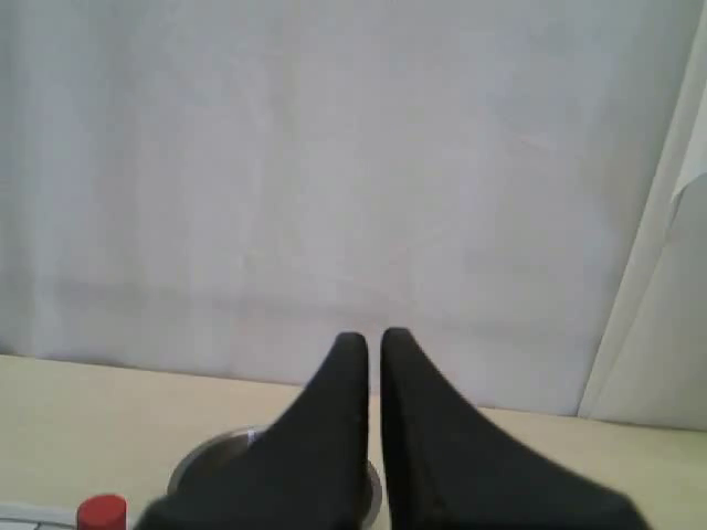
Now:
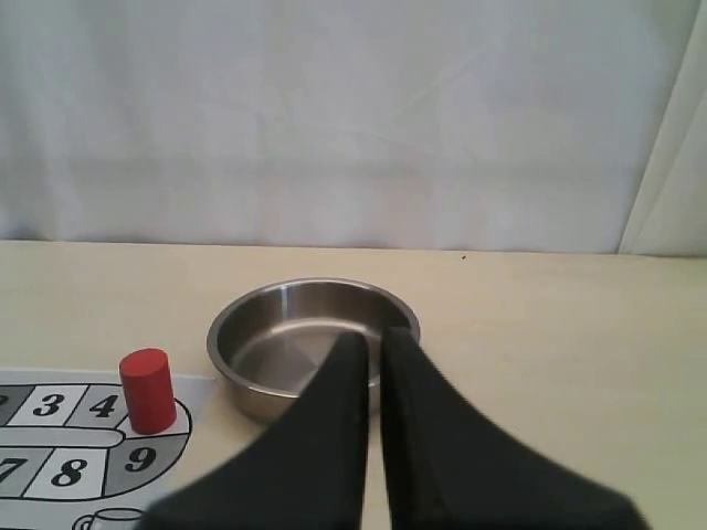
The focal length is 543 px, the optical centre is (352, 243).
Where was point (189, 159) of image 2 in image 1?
[174, 289]
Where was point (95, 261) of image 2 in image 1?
[63, 382]
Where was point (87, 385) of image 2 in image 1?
[37, 524]
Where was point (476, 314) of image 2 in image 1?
hidden
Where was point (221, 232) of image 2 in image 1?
[194, 362]
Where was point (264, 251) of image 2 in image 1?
[234, 384]
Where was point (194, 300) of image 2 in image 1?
[158, 436]
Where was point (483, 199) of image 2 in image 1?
[451, 352]
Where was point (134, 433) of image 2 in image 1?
out of view
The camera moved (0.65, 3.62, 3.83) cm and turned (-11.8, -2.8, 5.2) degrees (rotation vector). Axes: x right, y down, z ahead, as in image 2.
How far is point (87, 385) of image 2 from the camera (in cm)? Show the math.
Match in image 1: (37, 524)
Lens distortion: small
With the camera's turn undone = (37, 524) rotated by (11.8, 2.8, -5.2) degrees = (114, 412)
Parallax in x = 114 − 87 = 27 px
Pixels from centre = 114 − 352 = -238 px
Depth = (focal length × move right − pixels from centre × move ahead) / parallax = (543 × 0.65 − (-238) × 3.83) / 27 = (352.95 − (-911.54)) / 27 = 1264.49 / 27 = 46.8 cm
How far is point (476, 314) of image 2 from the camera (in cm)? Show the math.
Match in image 1: hidden, so can't triangulate
Depth ≈ 57.3 cm
